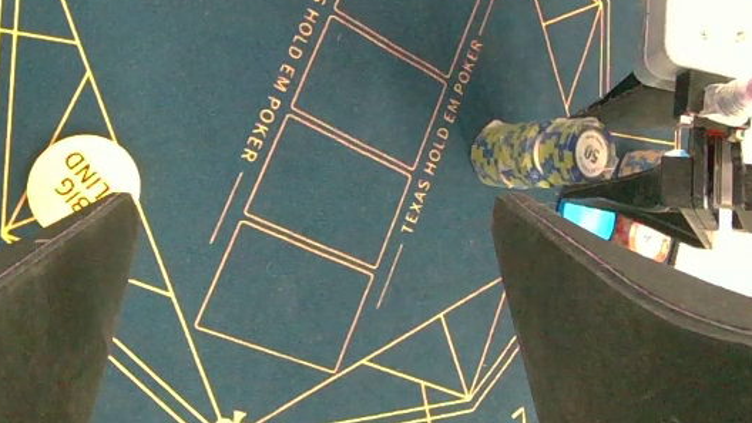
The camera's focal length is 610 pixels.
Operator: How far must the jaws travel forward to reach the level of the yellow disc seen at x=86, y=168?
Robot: Around 8.7 cm forward.
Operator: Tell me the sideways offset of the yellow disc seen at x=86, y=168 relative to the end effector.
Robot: Around 11.1 cm to the left.
